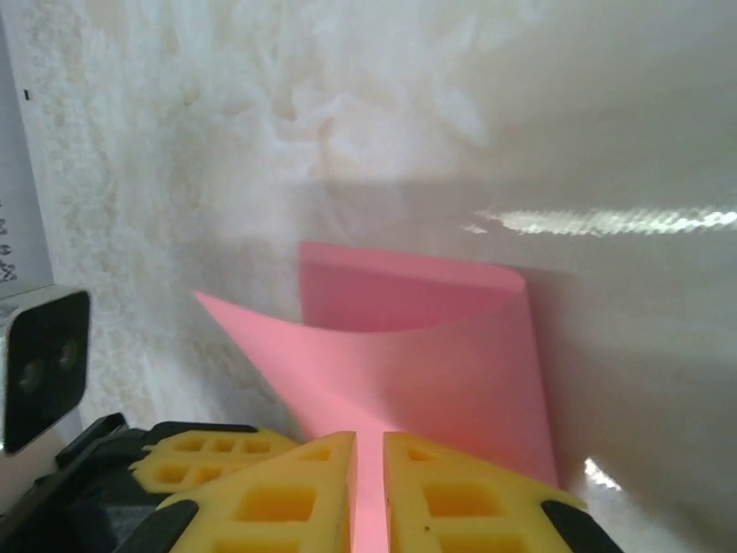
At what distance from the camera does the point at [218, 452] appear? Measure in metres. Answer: 0.164m
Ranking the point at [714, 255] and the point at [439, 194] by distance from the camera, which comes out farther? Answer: the point at [439, 194]
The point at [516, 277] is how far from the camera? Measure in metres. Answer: 0.096m
